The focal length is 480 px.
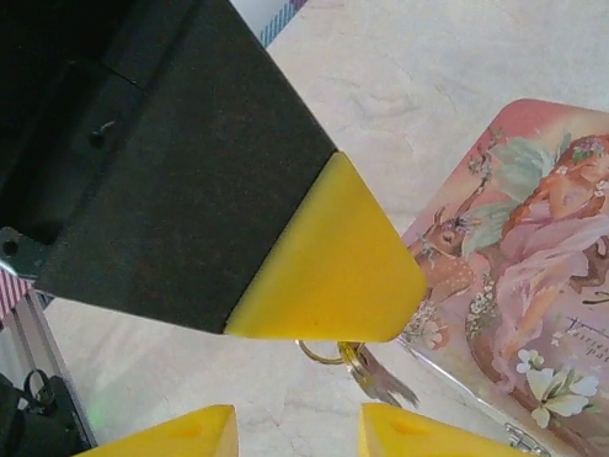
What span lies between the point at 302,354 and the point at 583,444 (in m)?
0.235

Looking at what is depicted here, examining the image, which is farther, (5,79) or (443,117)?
(443,117)

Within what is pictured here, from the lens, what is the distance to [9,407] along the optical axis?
420 millimetres

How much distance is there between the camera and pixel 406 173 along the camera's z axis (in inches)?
17.98

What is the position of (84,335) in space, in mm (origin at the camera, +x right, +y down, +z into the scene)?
(-273, 133, 584)

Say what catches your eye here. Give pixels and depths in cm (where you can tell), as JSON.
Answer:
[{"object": "small silvery key", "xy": [380, 378]}, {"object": "pink tin", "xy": [565, 282], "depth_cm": 24.7}, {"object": "gold ring", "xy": [325, 352]}]

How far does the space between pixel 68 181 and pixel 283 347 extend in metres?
0.349

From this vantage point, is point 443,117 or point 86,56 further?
point 443,117

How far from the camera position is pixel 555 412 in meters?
0.218

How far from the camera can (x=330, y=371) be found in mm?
384

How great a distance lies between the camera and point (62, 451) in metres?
0.453

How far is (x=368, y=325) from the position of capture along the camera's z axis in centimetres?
9.2

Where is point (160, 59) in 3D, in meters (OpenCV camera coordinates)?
(-0.025, -0.029, 0.082)

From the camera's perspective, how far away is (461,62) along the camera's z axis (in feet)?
1.632

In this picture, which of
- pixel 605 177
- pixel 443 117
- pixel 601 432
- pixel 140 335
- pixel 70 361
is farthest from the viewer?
pixel 70 361

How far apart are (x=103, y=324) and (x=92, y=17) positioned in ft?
1.817

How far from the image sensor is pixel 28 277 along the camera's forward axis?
87mm

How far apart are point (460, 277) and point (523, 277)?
0.107ft
